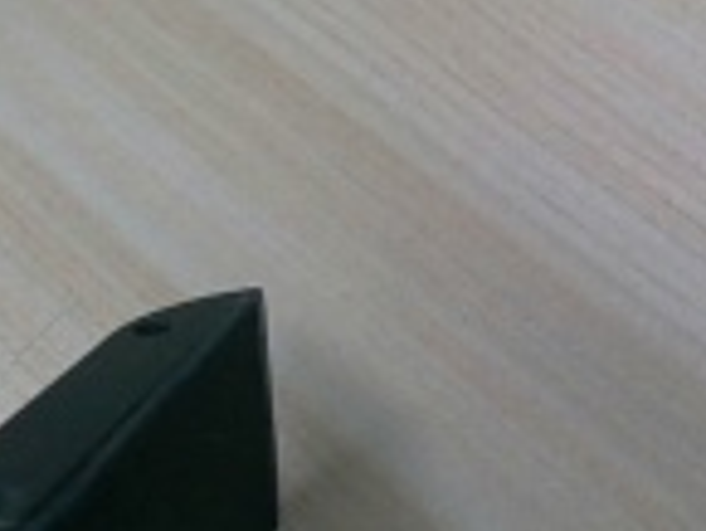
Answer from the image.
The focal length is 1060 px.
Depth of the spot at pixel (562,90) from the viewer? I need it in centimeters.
12.3 cm
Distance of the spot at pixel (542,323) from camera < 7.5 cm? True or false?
false
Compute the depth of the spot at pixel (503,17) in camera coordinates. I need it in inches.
5.1 in
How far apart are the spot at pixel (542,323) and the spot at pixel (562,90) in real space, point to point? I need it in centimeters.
3.1 cm
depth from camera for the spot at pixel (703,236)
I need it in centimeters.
11.1 cm
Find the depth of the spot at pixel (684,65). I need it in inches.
4.8 in
